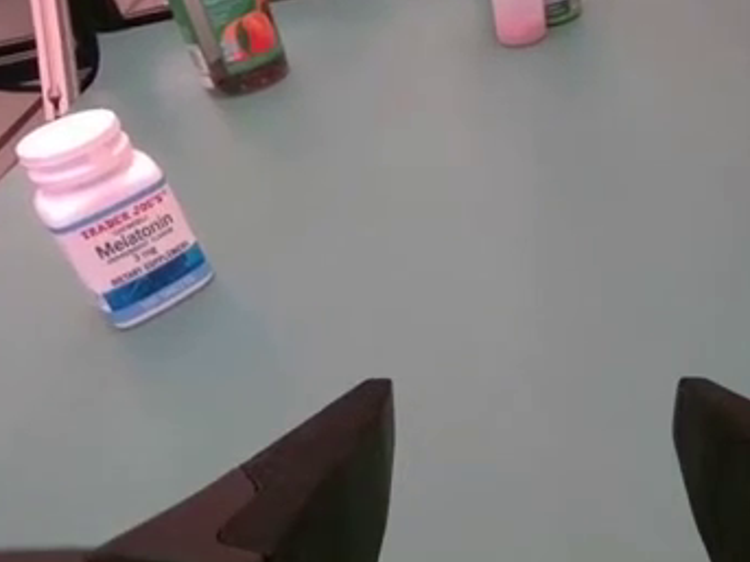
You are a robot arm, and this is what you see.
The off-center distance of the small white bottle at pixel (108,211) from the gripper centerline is 15.3 cm left.
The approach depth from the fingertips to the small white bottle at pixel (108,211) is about 17.8 cm.
